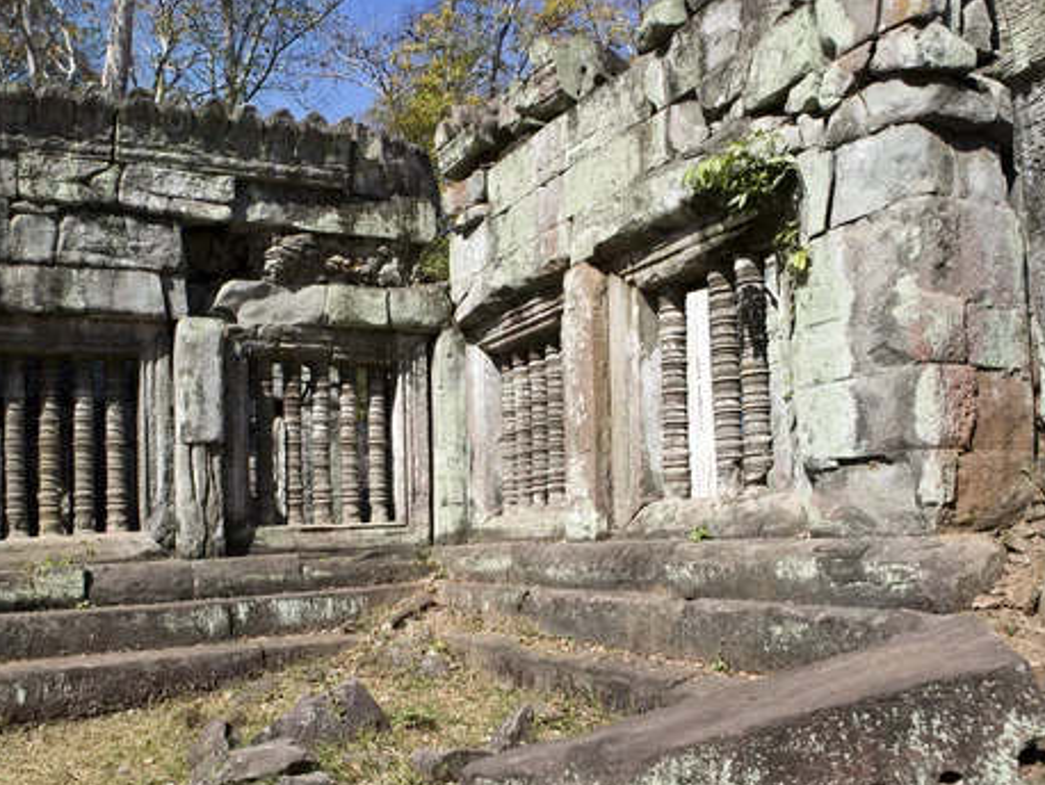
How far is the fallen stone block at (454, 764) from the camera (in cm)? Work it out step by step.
Opposite edges: (409, 758), (490, 755)
True size ≈ 28.1 cm
Size in the image = √((490 − 409)² + (758 − 755)²) = 81 px
Focal length ≈ 1230 px
Depth = focal length × true size / size in the image = 1230 × 28.1 / 81 = 426.7 cm
